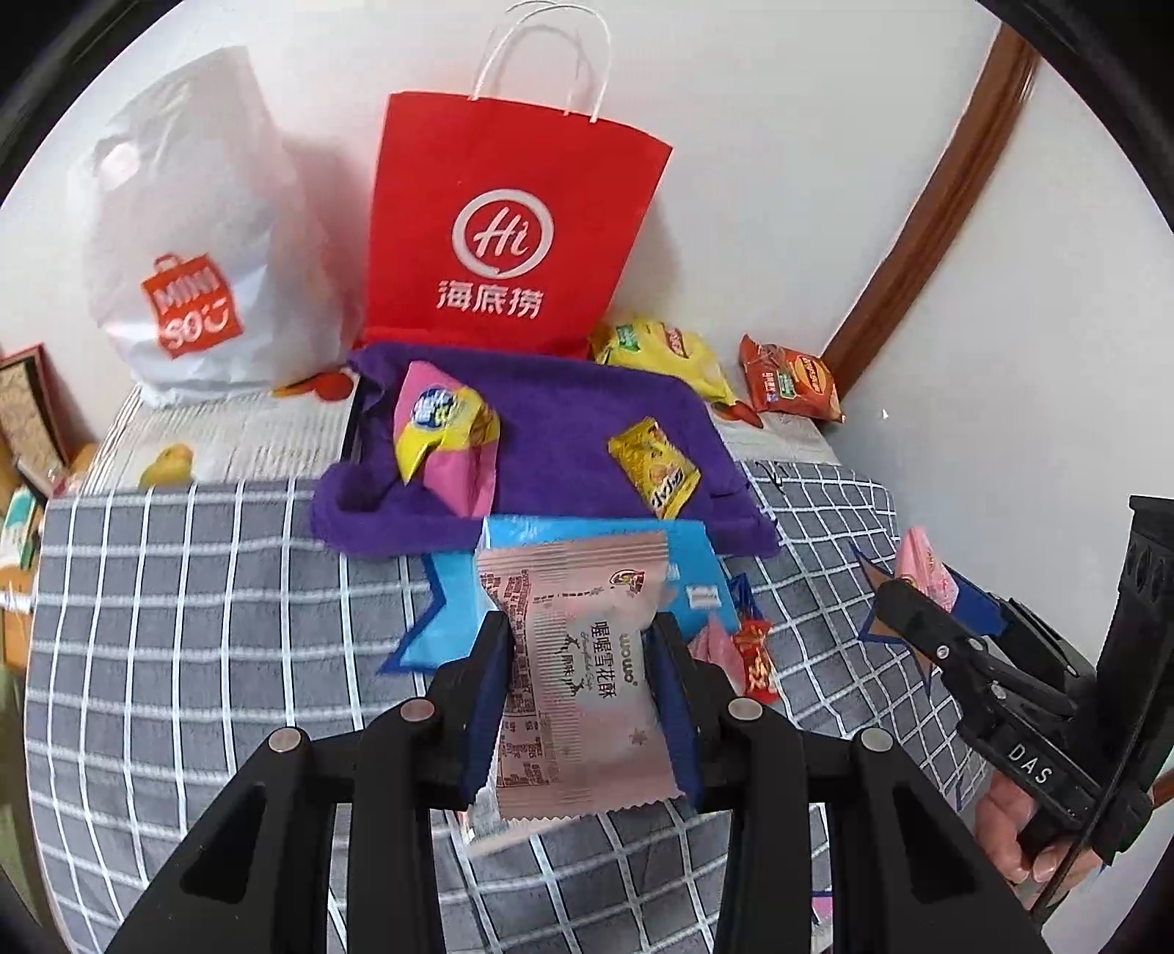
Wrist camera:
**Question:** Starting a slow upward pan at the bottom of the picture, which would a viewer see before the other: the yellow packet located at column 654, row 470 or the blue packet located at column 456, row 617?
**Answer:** the blue packet

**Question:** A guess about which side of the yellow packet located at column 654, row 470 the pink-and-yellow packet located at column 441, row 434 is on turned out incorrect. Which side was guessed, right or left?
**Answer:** right

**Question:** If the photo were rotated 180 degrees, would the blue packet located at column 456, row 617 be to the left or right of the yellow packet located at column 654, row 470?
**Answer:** right

